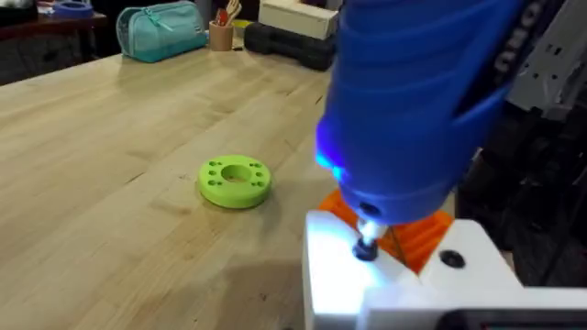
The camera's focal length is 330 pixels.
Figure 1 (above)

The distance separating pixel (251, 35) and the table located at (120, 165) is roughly 567 mm.
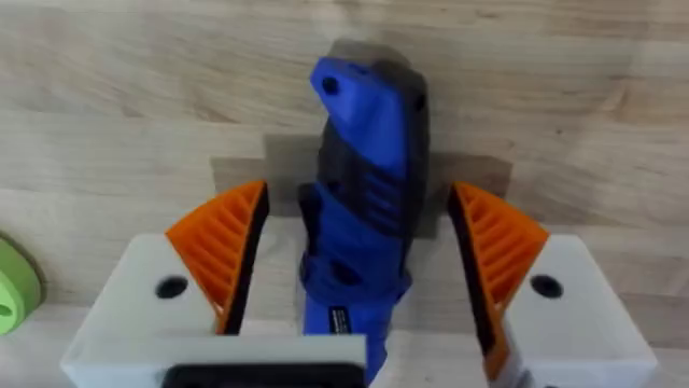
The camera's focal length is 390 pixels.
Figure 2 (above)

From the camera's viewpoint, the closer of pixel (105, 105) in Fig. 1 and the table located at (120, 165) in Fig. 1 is the table located at (120, 165) in Fig. 1.
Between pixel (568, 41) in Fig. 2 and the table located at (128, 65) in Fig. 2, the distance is 197 mm.
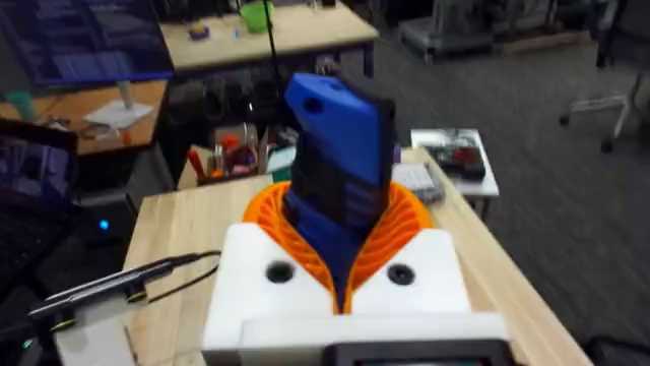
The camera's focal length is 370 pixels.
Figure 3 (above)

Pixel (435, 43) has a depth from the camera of 4590 mm.
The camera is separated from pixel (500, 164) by 2695 mm.
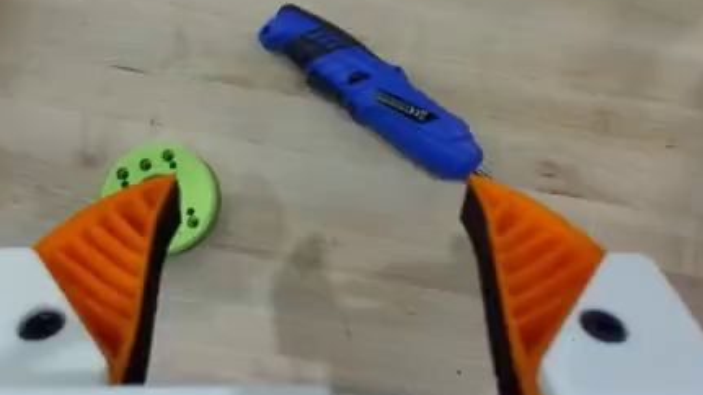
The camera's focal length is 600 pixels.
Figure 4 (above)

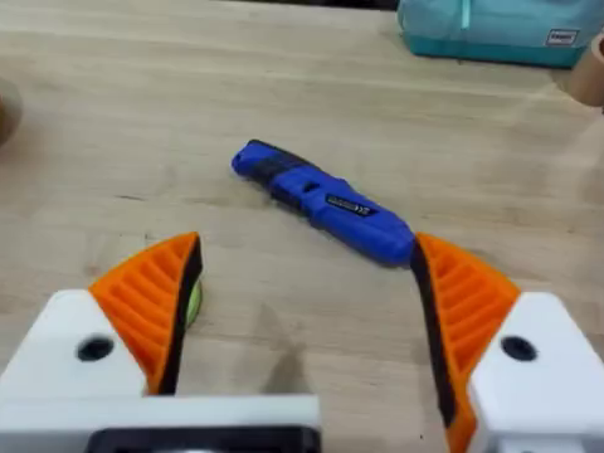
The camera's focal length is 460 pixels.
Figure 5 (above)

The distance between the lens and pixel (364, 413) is 460 mm.
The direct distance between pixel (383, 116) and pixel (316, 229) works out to 153 mm.
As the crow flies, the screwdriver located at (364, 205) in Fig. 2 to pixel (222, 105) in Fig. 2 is 86 mm.
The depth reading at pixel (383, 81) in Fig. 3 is 4029 mm.
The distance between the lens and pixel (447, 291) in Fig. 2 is 234 mm.
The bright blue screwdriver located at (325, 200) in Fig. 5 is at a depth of 440 mm.
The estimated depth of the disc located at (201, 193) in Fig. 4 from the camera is 466 mm.
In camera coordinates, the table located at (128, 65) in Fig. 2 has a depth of 184 mm.
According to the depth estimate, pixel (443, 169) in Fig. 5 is 512 mm from the camera.
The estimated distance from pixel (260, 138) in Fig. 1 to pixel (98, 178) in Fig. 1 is 234 mm.
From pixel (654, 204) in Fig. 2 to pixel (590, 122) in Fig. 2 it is 60 mm.
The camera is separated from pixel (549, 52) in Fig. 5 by 519 mm.
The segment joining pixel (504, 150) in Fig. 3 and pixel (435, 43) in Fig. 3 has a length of 2287 mm.
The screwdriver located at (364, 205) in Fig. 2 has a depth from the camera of 166 mm.
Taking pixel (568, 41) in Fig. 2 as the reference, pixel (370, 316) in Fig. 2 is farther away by 40 mm.
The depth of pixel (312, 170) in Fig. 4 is 495 mm.
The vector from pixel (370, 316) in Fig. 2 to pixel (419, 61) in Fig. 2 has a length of 129 mm.
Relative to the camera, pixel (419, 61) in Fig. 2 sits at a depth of 175 mm.
